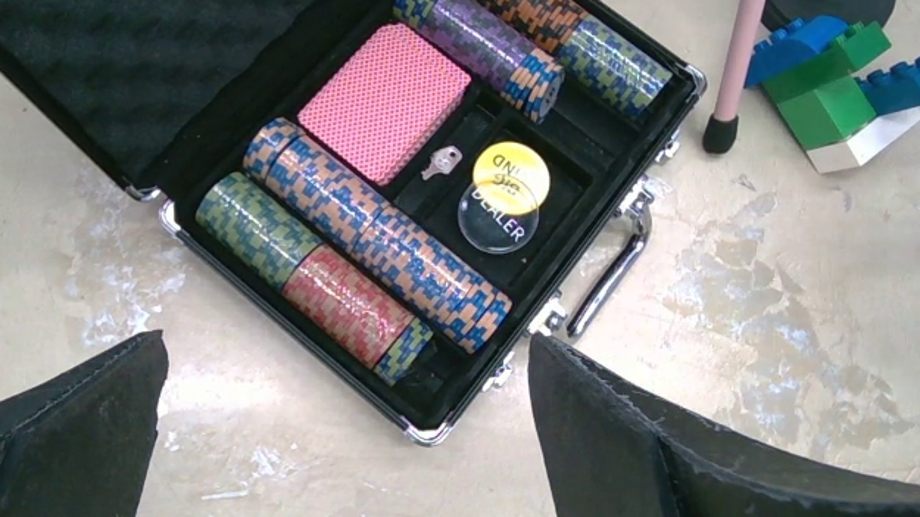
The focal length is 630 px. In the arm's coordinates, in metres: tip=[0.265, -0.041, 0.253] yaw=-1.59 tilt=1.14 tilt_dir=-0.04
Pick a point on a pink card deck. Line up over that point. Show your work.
Pink card deck: at (383, 100)
Spot straight below the gripper: (343, 403)
Gap right in the picture ≈ 0.021 m
Gap up in the picture ≈ 0.183 m
Picture right, in the arm's axes = (cos(yaw), sin(yaw)) = (cos(-1.59), sin(-1.59)) = (-0.019, -1.000)
Picture up, in the arm's axes = (-sin(yaw), cos(yaw)) = (1.000, -0.019)
Move = gap right × picture right + gap up × picture up = 0.021 × (-0.019, -1.000) + 0.183 × (1.000, -0.019) = (0.183, -0.024) m
Goal = tip + move = (0.265, -0.041) + (0.183, -0.024) = (0.448, -0.065) m
Length of the move = √(0.183² + (-0.024)²) = 0.185 m
Already lined up (within 0.02 m)? 0.185 ≥ 0.02, so no
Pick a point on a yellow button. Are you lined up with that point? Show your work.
Yellow button: at (514, 171)
Spot straight below the gripper: (343, 403)
Gap right in the picture ≈ 0.107 m
Gap up in the picture ≈ 0.145 m
Picture right, in the arm's axes = (cos(yaw), sin(yaw)) = (cos(-1.59), sin(-1.59)) = (-0.019, -1.000)
Picture up, in the arm's axes = (-sin(yaw), cos(yaw)) = (1.000, -0.019)
Move = gap right × picture right + gap up × picture up = 0.107 × (-0.019, -1.000) + 0.145 × (1.000, -0.019) = (0.143, -0.110) m
Goal = tip + move = (0.265, -0.041) + (0.143, -0.110) = (0.408, -0.151) m
Length of the move = √(0.143² + (-0.110)²) = 0.180 m
Lined up (within 0.02 m)? 0.180 ≥ 0.02, so no
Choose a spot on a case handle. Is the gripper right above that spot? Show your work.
Case handle: at (617, 270)
Spot straight below the gripper: (343, 403)
Gap right in the picture ≈ 0.171 m
Gap up in the picture ≈ 0.081 m
Picture right, in the arm's axes = (cos(yaw), sin(yaw)) = (cos(-1.59), sin(-1.59)) = (-0.019, -1.000)
Picture up, in the arm's axes = (-sin(yaw), cos(yaw)) = (1.000, -0.019)
Move = gap right × picture right + gap up × picture up = 0.171 × (-0.019, -1.000) + 0.081 × (1.000, -0.019) = (0.078, -0.173) m
Goal = tip + move = (0.265, -0.041) + (0.078, -0.173) = (0.343, -0.214) m
Length of the move = √(0.078² + (-0.173)²) = 0.190 m
Lined up (within 0.02 m)? 0.190 ≥ 0.02, so no
